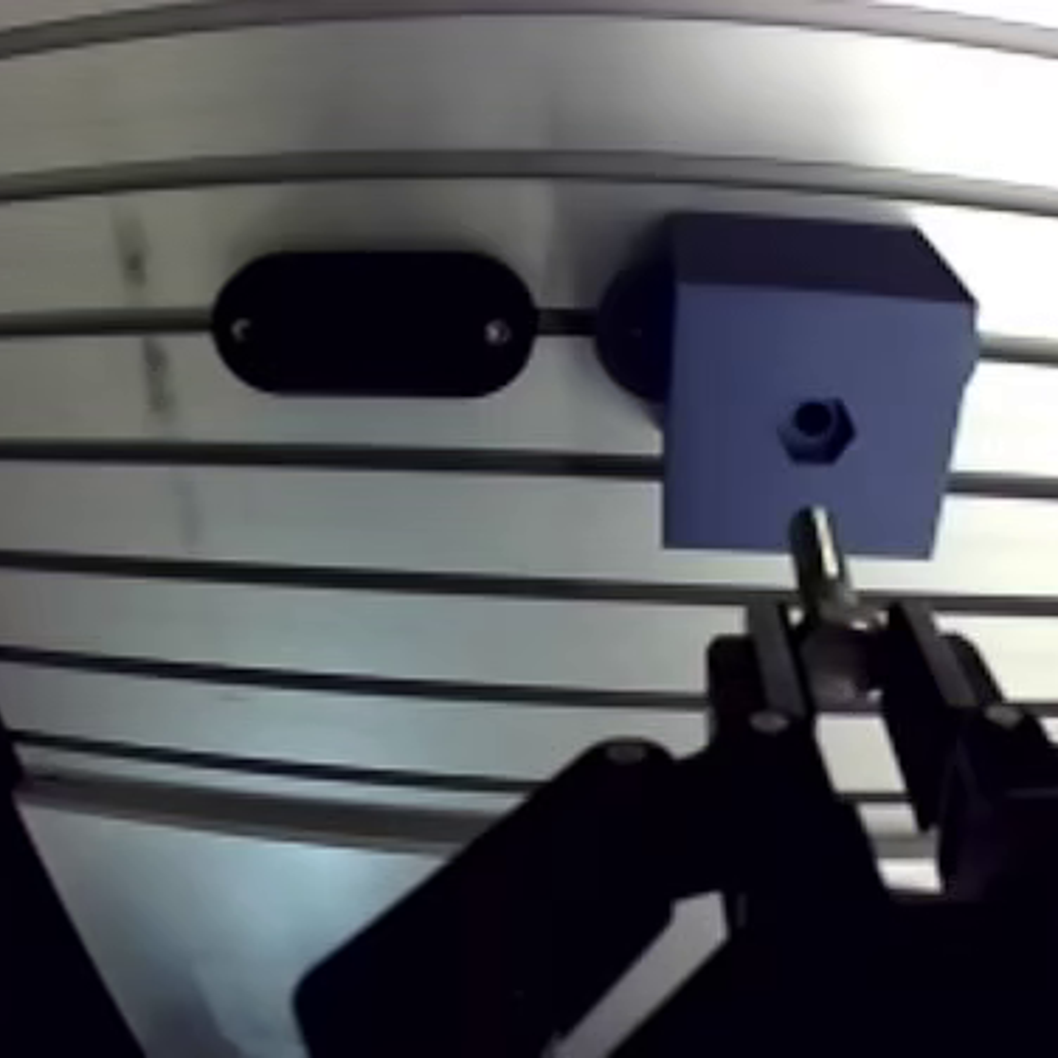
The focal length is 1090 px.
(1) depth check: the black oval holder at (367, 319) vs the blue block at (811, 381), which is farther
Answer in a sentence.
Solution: In terms of distance to the camera, between the black oval holder at (367, 319) and the blue block at (811, 381) the larger belongs to the black oval holder.
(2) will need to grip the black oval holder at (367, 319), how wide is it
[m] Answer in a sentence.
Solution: To fit around the black oval holder at (367, 319), the fingers should spread 0.044 metres.
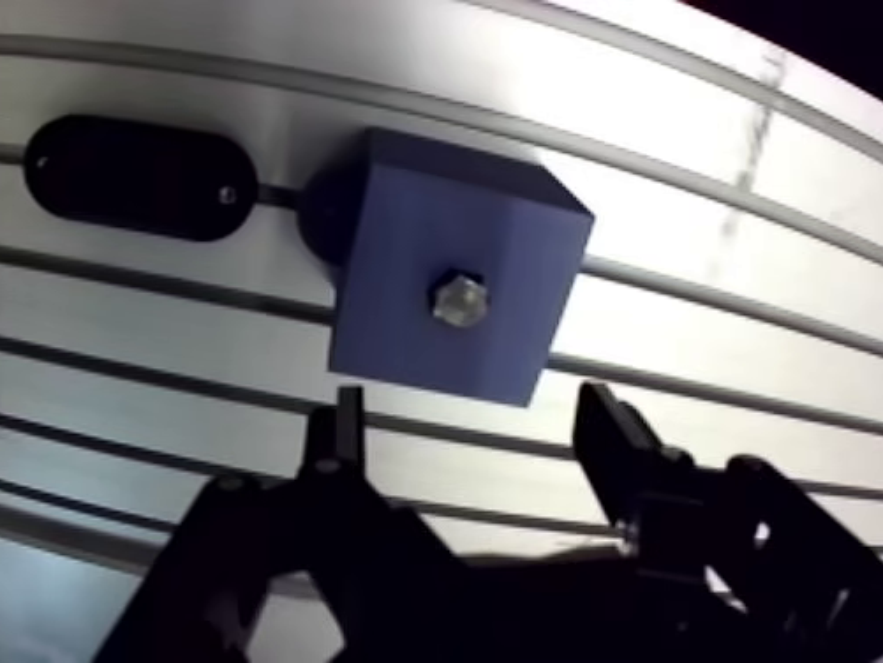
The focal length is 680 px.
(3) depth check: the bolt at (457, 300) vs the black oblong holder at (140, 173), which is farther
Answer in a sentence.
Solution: In terms of distance to the camera, between the bolt at (457, 300) and the black oblong holder at (140, 173) the larger belongs to the black oblong holder.
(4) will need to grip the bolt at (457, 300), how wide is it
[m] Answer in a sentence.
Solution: To fit around the bolt at (457, 300), the fingers should spread 0.017 metres.
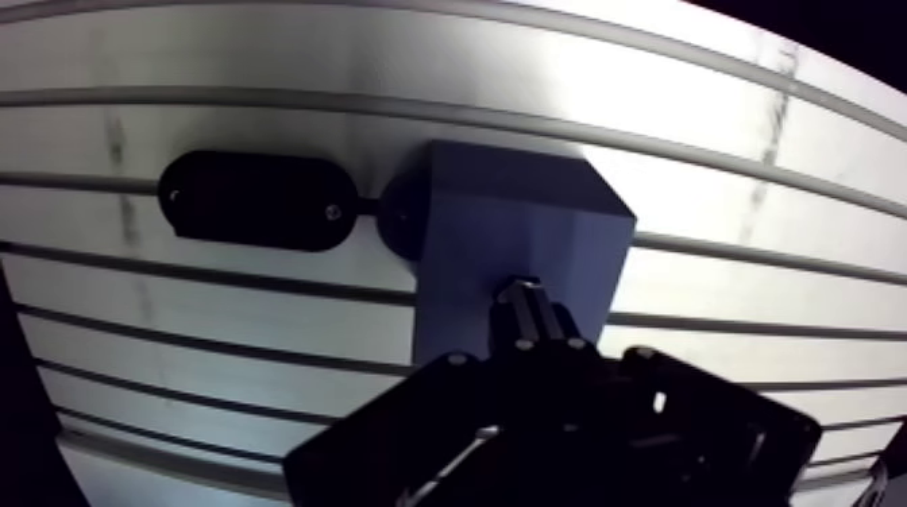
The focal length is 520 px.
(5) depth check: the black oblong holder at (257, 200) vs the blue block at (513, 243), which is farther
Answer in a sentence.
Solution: In terms of distance to the camera, between the black oblong holder at (257, 200) and the blue block at (513, 243) the larger belongs to the black oblong holder.
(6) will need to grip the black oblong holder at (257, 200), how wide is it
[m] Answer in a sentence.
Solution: To fit around the black oblong holder at (257, 200), the fingers should spread 0.044 metres.
